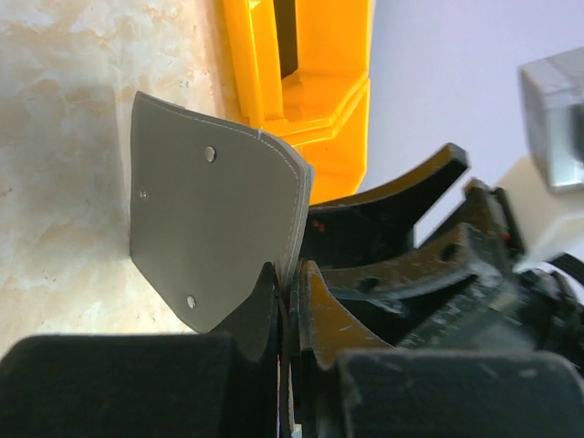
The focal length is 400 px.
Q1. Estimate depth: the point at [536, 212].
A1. about 146 mm

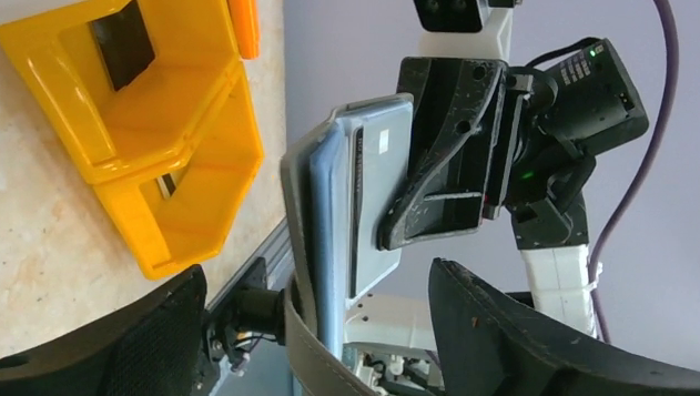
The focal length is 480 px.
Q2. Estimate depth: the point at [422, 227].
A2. about 271 mm

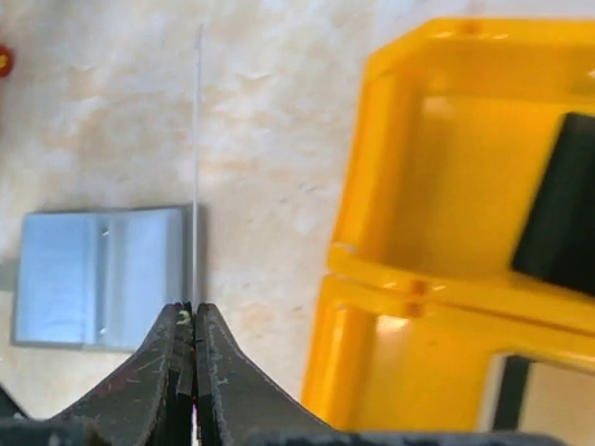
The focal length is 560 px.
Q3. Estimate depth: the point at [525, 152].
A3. about 315 mm

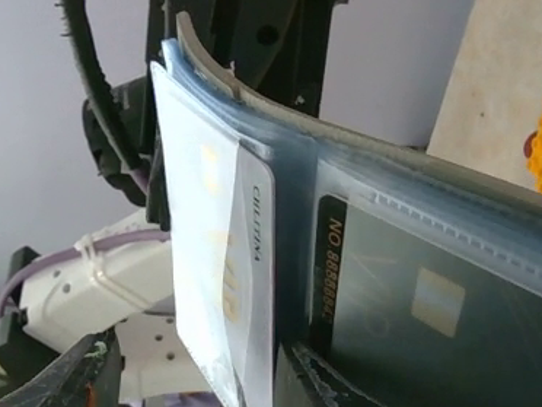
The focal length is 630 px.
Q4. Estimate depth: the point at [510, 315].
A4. about 97 mm

